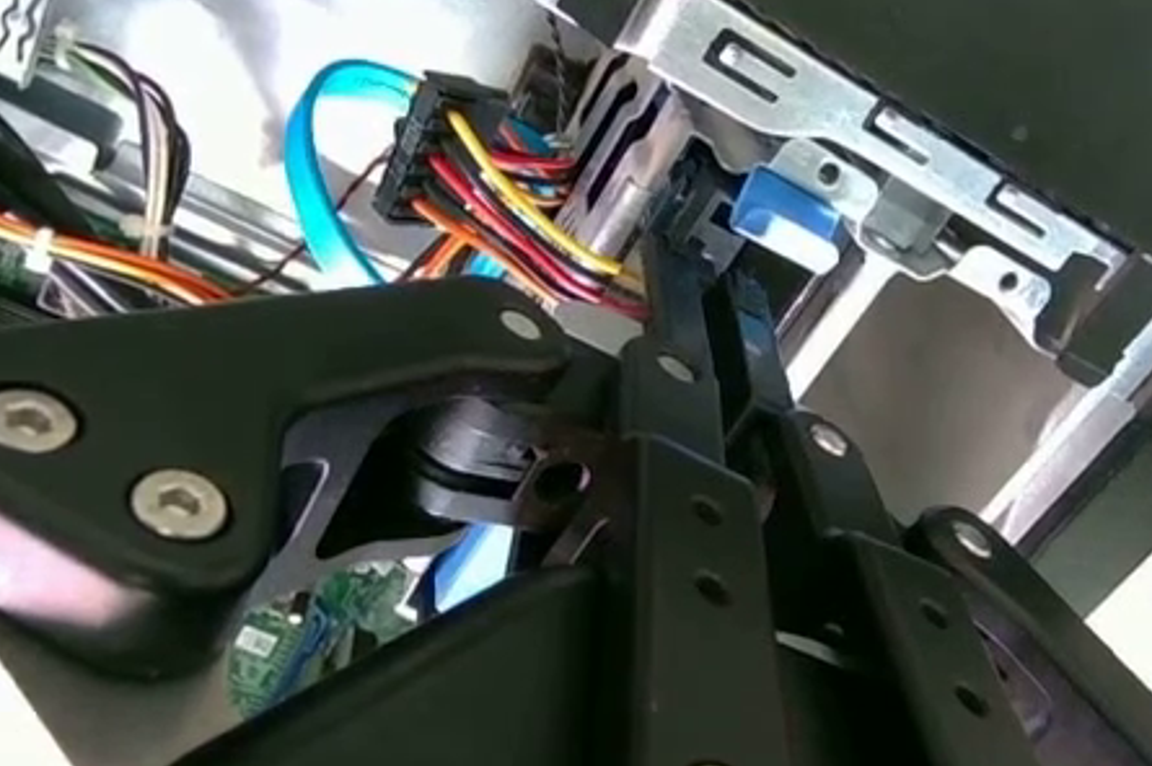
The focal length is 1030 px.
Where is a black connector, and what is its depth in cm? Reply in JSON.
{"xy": [423, 133], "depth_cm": 15.5}
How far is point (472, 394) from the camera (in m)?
0.106
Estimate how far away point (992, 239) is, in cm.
15.9
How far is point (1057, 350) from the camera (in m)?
0.162
